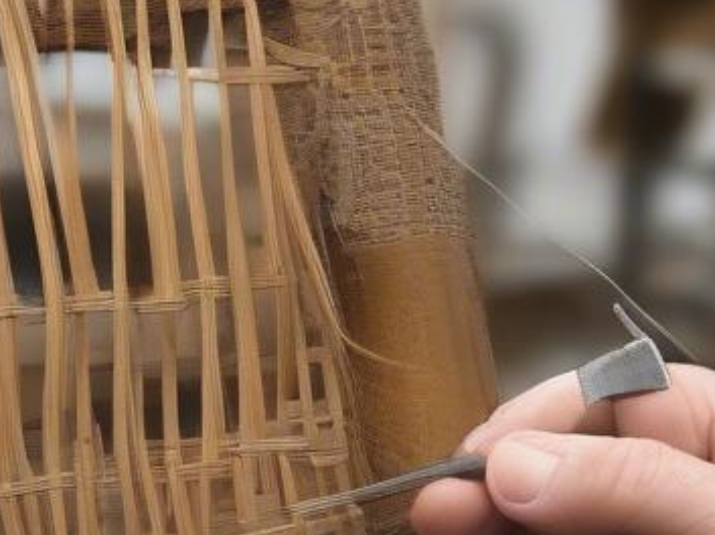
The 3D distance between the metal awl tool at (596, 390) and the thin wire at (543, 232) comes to 0.049m.
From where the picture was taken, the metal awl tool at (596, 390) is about 0.956m away.
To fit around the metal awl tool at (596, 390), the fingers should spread 0.011m.
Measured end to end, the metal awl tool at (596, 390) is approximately 0.110m.
